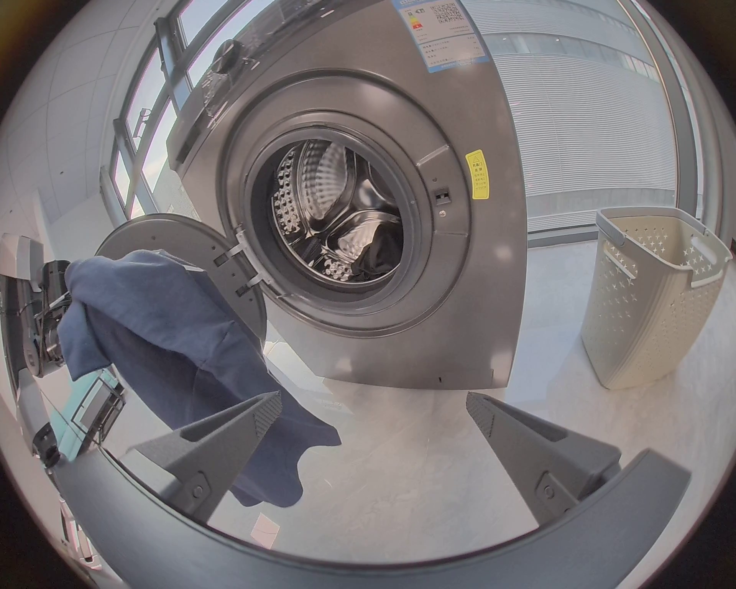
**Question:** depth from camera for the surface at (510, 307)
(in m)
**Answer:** about 0.269m

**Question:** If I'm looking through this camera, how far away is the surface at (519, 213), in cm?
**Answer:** about 19.0cm

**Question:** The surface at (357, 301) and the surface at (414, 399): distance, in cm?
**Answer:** about 32.8cm

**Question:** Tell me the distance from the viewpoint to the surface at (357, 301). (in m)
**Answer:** about 0.382m

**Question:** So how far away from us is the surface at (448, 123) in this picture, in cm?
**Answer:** about 16.1cm

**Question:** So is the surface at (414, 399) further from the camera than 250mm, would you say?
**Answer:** yes

